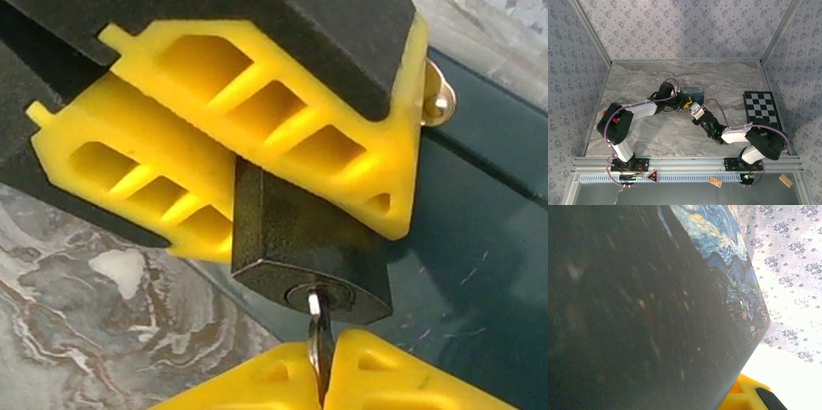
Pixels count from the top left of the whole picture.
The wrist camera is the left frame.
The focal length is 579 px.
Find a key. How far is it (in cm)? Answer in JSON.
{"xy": [315, 318], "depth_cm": 9.1}
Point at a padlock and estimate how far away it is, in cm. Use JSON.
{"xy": [310, 269], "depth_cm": 9.1}
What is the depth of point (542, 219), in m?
0.120
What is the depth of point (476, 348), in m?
0.119
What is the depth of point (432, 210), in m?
0.128
